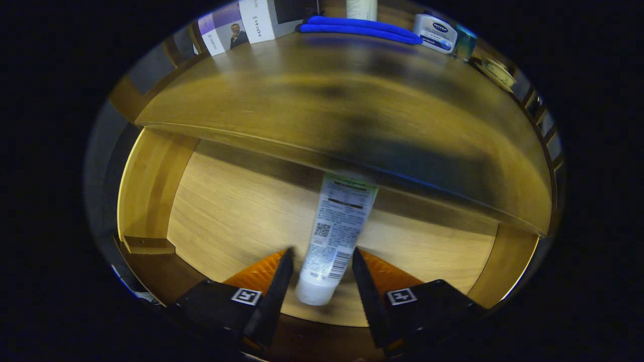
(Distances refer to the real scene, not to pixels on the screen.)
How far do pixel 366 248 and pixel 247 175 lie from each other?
0.157 metres

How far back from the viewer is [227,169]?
0.178 meters

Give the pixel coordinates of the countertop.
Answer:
(322, 100)

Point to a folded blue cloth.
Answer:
(359, 27)

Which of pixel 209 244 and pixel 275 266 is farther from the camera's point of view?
pixel 209 244

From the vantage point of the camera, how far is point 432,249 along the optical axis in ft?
0.475

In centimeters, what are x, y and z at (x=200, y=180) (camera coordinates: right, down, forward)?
(-16.8, -1.2, 17.6)

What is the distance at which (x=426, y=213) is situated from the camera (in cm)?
15.4

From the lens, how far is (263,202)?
0.548 ft

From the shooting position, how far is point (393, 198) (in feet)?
0.521

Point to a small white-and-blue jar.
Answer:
[435, 32]

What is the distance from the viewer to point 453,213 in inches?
5.96

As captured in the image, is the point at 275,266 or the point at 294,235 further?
the point at 294,235

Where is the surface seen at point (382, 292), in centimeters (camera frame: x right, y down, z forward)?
(3.1, 6.5, 6.8)

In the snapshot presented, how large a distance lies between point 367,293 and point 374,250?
0.072 m

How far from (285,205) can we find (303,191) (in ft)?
0.081

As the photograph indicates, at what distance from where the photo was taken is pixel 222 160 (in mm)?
182

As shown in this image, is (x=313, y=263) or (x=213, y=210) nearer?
(x=313, y=263)

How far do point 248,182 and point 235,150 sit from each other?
0.058 meters

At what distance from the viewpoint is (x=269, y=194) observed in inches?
6.64
